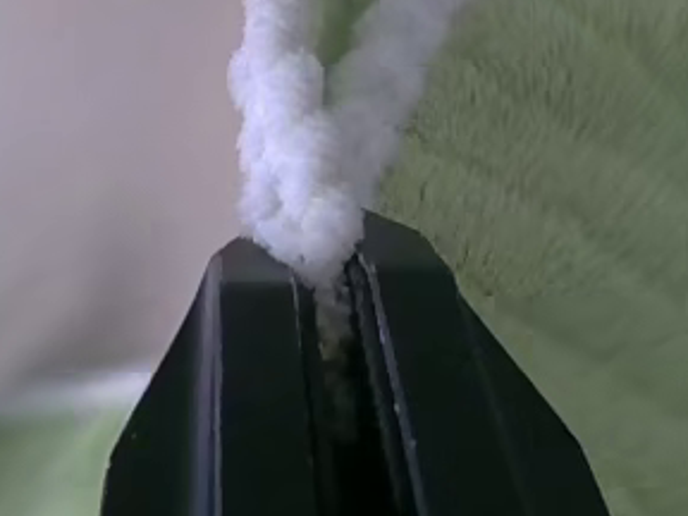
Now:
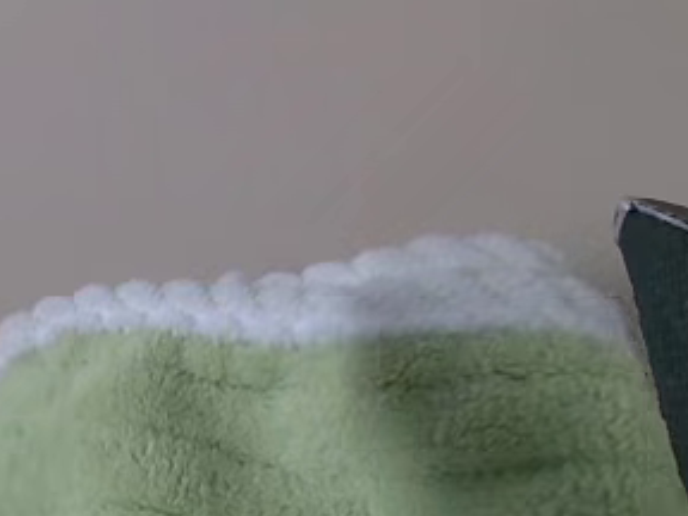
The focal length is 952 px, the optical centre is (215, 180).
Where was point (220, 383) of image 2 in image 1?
hidden
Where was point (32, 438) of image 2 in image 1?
hidden
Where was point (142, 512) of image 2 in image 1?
hidden
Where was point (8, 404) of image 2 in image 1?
hidden
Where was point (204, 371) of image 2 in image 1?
hidden
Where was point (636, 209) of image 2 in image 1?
on the gripper
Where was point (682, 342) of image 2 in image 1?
on the gripper
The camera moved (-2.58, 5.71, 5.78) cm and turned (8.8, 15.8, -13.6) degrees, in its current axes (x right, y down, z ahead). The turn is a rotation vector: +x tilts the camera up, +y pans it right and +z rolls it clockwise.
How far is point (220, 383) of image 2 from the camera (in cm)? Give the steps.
Same point in image 1: hidden, so can't triangulate
Depth ≈ 16.0 cm
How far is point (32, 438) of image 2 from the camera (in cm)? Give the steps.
Same point in image 1: hidden, so can't triangulate
Depth ≈ 16.8 cm
